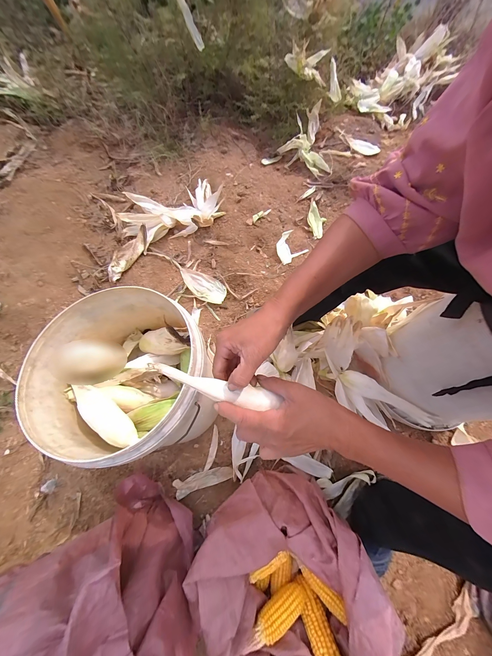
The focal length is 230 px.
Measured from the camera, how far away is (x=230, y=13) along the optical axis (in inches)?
45.87

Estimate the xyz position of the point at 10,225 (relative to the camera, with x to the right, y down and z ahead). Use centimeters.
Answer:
(-104.4, -45.6, 103.8)

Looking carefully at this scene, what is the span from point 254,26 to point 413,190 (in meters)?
1.536

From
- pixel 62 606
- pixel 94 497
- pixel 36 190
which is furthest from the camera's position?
pixel 36 190

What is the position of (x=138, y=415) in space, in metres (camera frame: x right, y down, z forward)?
(-0.213, 0.174, 0.463)

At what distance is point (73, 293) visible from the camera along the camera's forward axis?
90.2cm

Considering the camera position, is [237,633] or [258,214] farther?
[258,214]

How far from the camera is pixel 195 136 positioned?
4.130 ft

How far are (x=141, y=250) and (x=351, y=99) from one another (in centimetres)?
152.2

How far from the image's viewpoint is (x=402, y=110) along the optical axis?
4.536 ft

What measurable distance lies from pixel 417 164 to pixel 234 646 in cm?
74.6

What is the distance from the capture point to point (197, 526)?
0.592 m

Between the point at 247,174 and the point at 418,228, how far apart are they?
1110 millimetres

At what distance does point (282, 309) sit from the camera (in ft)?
0.886

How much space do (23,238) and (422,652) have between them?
5.578 feet

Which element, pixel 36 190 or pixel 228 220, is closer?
pixel 228 220

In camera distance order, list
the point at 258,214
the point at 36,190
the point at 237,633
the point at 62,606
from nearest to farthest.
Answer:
1. the point at 62,606
2. the point at 237,633
3. the point at 258,214
4. the point at 36,190

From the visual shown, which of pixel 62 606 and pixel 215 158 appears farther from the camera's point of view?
pixel 215 158

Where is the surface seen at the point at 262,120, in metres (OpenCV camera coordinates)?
(0.092, -1.127, 1.272)

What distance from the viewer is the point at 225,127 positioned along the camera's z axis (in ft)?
4.287

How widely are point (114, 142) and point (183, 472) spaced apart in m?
1.762

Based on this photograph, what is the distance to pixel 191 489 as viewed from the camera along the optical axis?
0.610 m

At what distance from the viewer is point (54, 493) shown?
24.67 inches
